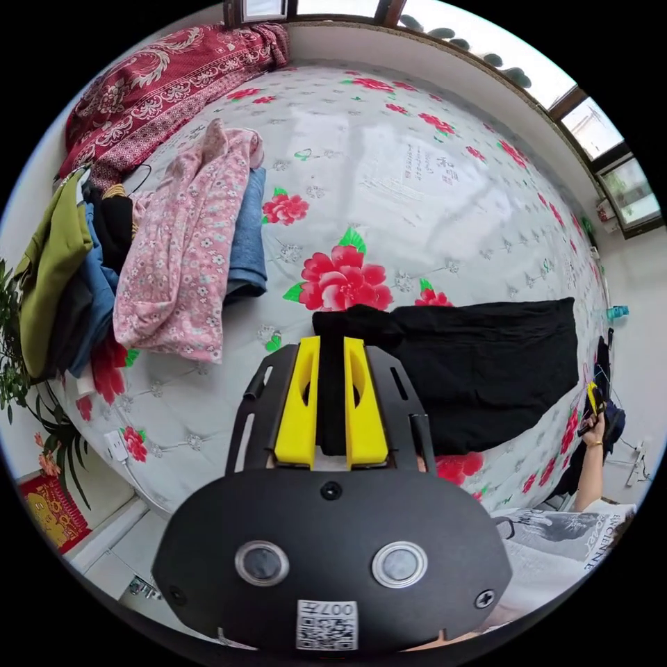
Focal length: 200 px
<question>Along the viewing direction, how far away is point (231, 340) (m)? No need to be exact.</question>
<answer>about 0.27 m</answer>
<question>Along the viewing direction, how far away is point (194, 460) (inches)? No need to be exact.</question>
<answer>about 10 in</answer>
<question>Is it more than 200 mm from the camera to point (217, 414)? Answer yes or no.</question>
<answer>yes</answer>
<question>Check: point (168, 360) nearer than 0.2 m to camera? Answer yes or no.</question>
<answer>no</answer>
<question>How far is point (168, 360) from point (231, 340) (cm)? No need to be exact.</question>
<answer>about 13 cm</answer>
